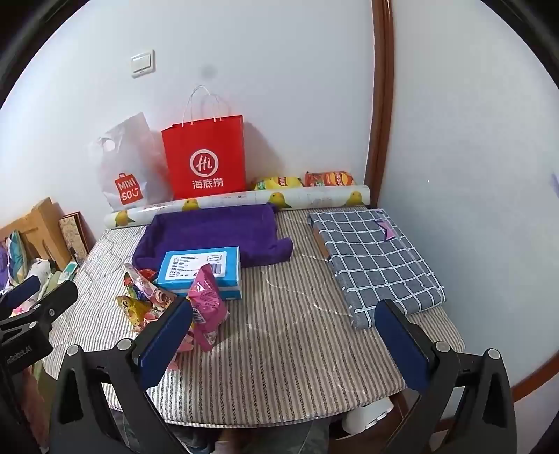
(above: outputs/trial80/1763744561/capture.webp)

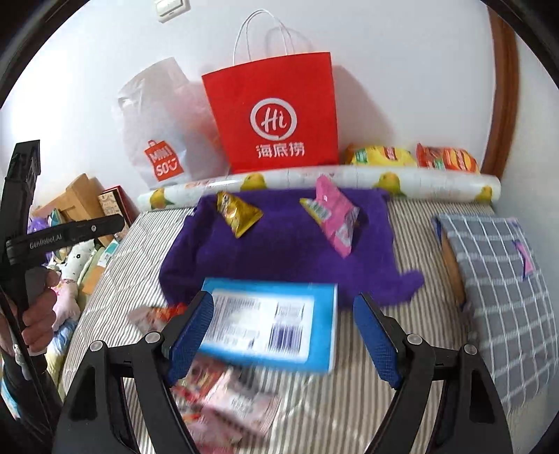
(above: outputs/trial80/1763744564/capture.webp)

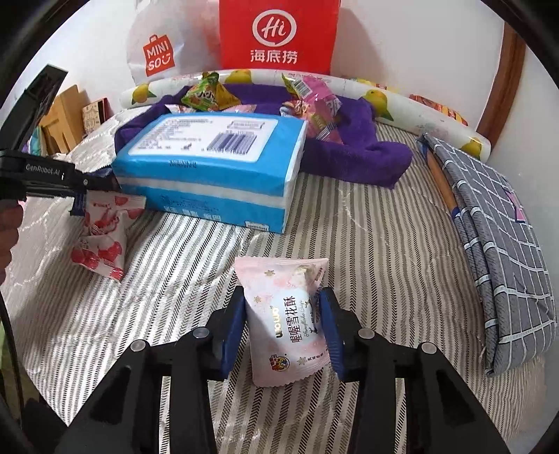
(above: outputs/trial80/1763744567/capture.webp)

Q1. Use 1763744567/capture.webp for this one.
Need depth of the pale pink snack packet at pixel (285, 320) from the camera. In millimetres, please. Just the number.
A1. 100

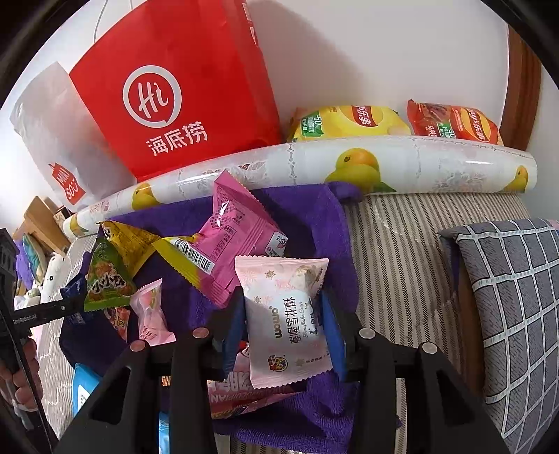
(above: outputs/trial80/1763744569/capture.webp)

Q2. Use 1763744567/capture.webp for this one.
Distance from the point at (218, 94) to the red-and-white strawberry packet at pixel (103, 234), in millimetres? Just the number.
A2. 283

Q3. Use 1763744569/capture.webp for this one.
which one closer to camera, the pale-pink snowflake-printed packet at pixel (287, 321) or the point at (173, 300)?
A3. pale-pink snowflake-printed packet at pixel (287, 321)

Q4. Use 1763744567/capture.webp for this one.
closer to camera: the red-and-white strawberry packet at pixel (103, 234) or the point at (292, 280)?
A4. point at (292, 280)

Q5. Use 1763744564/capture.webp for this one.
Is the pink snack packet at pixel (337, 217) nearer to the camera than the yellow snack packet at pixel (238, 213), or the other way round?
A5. pink snack packet

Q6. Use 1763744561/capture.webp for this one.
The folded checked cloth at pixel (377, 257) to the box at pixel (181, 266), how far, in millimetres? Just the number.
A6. 401

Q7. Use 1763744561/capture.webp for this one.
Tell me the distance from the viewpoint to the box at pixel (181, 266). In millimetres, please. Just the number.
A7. 363

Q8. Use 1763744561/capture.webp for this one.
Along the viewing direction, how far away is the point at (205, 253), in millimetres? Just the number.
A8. 395

